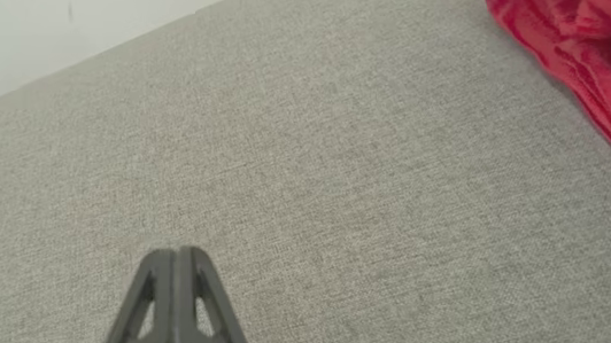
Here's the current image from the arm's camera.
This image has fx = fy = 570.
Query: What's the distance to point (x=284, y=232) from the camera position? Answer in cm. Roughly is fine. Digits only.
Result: 21
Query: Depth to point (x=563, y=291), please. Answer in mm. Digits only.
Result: 176
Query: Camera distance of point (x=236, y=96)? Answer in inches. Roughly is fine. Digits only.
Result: 12
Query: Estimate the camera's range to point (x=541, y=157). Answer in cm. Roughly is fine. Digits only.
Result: 22
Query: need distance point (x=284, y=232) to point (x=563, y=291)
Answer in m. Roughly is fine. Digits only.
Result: 0.09
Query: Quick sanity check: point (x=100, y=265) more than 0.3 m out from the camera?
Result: no
